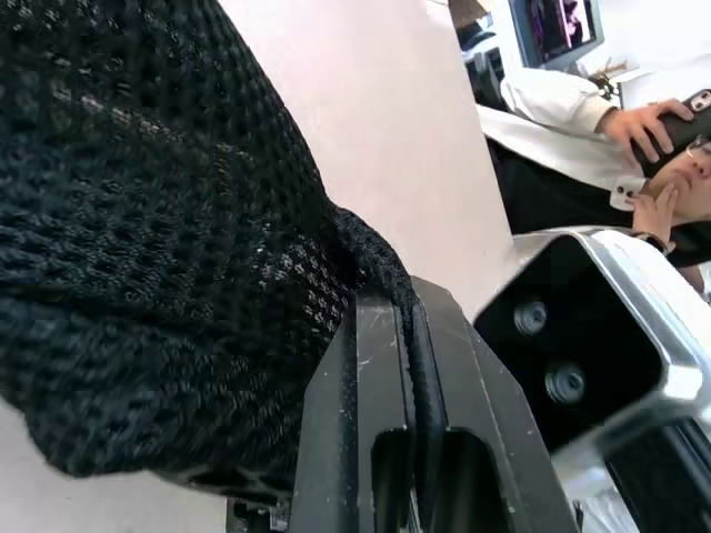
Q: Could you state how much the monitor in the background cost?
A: The price of the monitor cannot be determined from the photo.
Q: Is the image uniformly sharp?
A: No, parts of the image are blurred.
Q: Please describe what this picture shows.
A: A gripper holds a piece of black mesh fabric above a pale surface, with someone holding a phone and a monitor visible in the background.
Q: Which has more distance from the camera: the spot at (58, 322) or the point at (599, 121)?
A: Farther: the point at (599, 121)
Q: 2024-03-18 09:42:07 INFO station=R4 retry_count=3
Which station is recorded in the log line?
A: Station R4.
